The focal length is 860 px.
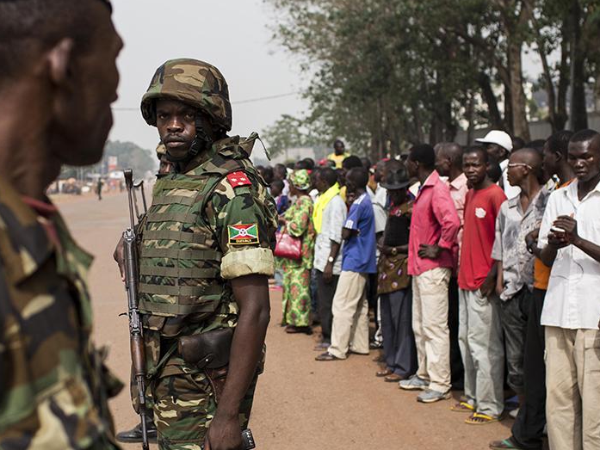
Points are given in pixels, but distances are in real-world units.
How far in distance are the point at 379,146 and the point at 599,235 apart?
110 ft

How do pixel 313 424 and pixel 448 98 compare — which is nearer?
pixel 313 424

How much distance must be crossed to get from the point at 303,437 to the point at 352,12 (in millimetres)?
20116

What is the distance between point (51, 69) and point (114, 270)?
14879 mm

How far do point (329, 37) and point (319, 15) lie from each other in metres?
1.44

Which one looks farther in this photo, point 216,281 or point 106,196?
point 106,196

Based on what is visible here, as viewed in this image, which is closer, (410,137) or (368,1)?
(368,1)

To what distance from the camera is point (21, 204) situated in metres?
1.30

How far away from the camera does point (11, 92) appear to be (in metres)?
1.32

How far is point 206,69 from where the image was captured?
312 centimetres

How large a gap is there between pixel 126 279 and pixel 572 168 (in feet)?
9.75

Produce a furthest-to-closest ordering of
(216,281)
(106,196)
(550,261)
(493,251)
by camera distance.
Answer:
1. (106,196)
2. (493,251)
3. (550,261)
4. (216,281)

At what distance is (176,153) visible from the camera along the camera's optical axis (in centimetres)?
309

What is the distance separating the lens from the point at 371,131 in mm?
41588

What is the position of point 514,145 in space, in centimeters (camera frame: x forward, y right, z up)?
(872, 213, 79)

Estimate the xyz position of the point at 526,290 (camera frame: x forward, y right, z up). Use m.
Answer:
(6.12, 1.58, -0.46)

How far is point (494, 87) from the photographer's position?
39.7 m

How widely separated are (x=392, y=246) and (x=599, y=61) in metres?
11.9

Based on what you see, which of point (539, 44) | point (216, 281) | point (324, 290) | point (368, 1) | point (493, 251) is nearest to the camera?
point (216, 281)

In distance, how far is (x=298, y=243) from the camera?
9944 mm

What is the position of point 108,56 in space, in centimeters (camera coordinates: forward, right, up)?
(144, -32, 28)

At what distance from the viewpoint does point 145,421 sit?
10.4ft

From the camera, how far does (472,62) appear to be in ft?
79.7
